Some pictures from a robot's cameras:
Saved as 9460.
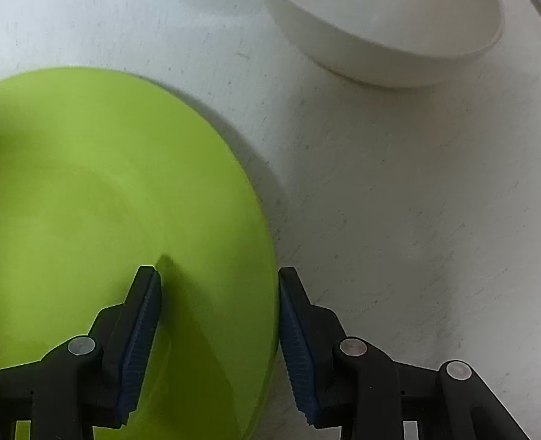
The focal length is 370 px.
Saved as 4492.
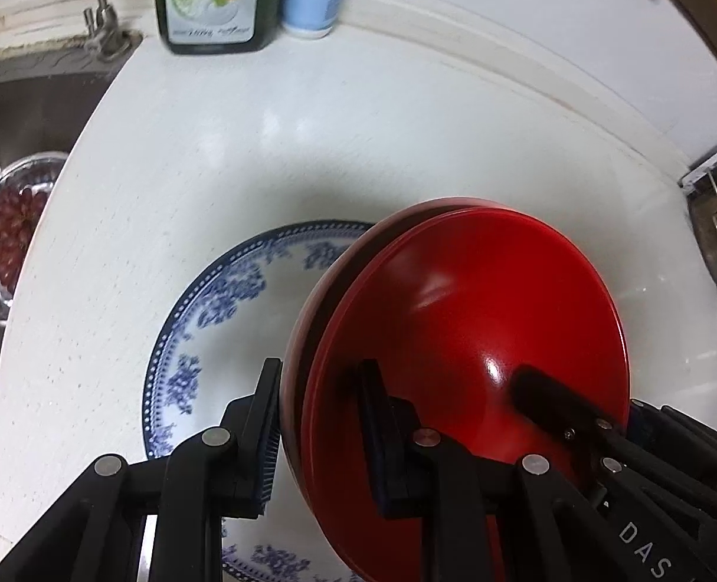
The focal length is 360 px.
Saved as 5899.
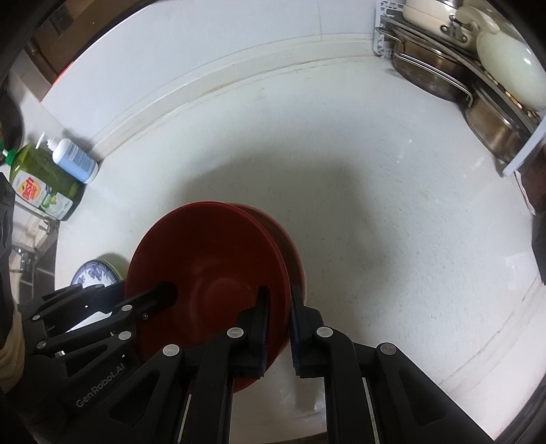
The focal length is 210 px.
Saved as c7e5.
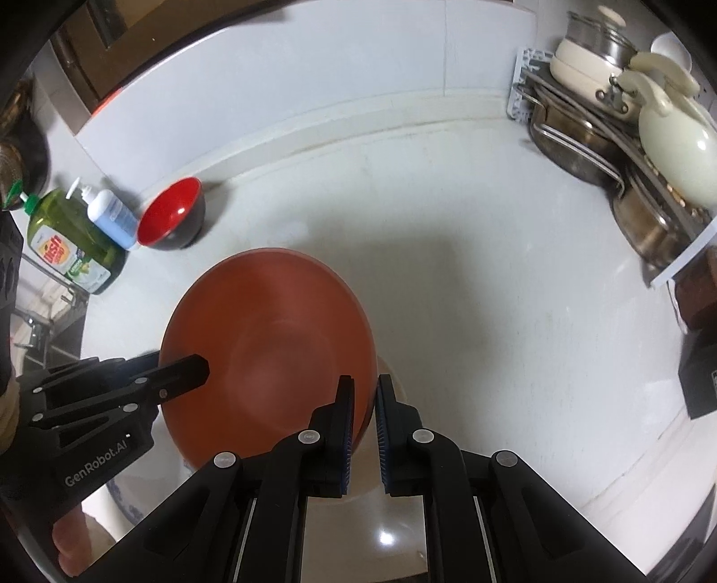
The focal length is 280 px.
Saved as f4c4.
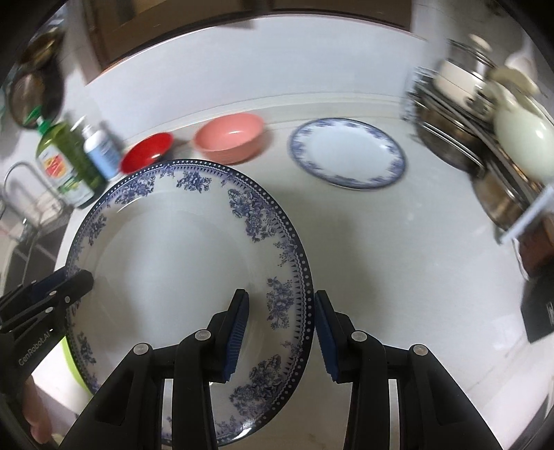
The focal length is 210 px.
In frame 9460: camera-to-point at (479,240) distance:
14.6 cm
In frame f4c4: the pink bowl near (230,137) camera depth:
35.6 cm
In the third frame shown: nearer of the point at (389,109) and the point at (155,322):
the point at (155,322)
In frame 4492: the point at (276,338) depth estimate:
18.2 cm
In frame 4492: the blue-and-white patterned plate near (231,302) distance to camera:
17.2 cm
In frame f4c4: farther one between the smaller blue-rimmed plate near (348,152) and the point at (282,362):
the smaller blue-rimmed plate near (348,152)
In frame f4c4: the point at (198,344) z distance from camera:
6.7 cm
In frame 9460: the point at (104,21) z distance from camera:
16.7 cm
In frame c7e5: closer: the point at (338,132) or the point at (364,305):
the point at (364,305)
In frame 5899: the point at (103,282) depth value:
20.3 cm
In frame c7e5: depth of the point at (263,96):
27.4 cm
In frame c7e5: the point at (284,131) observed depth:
33.1 cm
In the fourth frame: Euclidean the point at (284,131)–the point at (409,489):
42.8 cm
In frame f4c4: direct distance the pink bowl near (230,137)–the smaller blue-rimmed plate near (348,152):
21.5 cm
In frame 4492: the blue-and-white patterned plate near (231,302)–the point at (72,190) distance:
15.0 cm
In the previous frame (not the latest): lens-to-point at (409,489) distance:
6.6 cm
